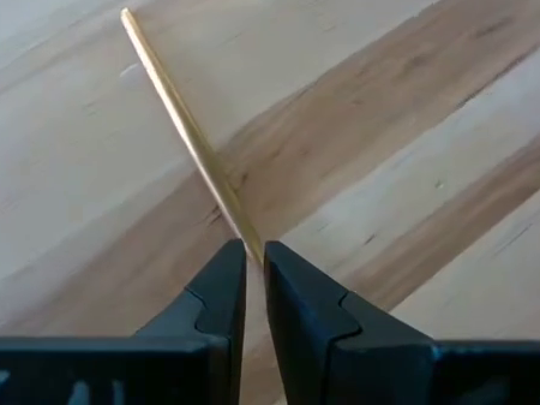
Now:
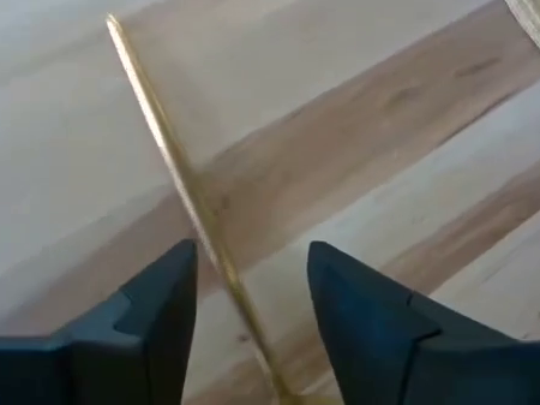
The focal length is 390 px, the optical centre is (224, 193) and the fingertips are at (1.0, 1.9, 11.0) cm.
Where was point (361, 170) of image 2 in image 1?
[378, 138]
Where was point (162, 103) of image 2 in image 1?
[177, 88]
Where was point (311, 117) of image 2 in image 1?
[323, 90]
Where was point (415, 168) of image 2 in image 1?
[434, 132]
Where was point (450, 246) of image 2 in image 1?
[475, 208]
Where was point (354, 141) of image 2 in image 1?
[368, 110]
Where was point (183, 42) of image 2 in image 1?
[193, 28]
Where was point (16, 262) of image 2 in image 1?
[50, 247]
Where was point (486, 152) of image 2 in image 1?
[508, 110]
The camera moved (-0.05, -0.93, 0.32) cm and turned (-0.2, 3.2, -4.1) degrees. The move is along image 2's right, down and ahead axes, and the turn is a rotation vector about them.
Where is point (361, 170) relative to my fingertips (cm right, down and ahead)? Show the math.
Same point in image 1: (378, 138)
Lens distortion: small
Corrected for the turn = (378, 138) rotated by (0.2, -3.2, 4.1) degrees = (357, 148)
Shift in y = 148 - 170 = -22 px
Pixels from centre = 148 - 193 = -45 px
Depth = (focal length * move down - pixels from centre * move ahead) / shift = (390 * (-0.93) - (-45) * 0.32) / (-22) = (-362.7 - (-14.4)) / (-22) = -348.3 / (-22) = 15.8 cm
Right of the camera = (x - centre x) * depth / focal length = (361 - 224) * 15.8 / 390 = 5.6 cm
Down from the camera = (y - centre y) * depth / focal length = (170 - 193) * 15.8 / 390 = -0.9 cm
Offset = (right, down, depth) - fingertips = (5.6, -0.9, 15.8) - (1.0, 1.9, 11.0) = (4.6, -2.8, 4.8) cm
Would closing now pinch that exact spot? no
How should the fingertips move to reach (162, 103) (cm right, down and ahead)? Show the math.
Same point in image 1: (177, 88)
Lens distortion: small
Corrected for the turn = (177, 88) rotated by (0.2, -3.2, 4.1) degrees = (162, 82)
Shift in y = 82 - 103 = -21 px
Pixels from centre = 82 - 193 = -111 px
Depth = (focal length * move down - pixels from centre * move ahead) / shift = (390 * (-0.93) - (-111) * 0.32) / (-21) = (-362.7 - (-35.52)) / (-21) = -327.18 / (-21) = 15.6 cm
Right of the camera = (x - centre x) * depth / focal length = (162 - 224) * 15.6 / 390 = -2.5 cm
Down from the camera = (y - centre y) * depth / focal length = (103 - 193) * 15.6 / 390 = -3.6 cm
Offset = (right, down, depth) - fingertips = (-2.5, -3.6, 15.6) - (1.0, 1.9, 11.0) = (-3.5, -5.5, 4.6) cm
Would closing now pinch that exact spot? no
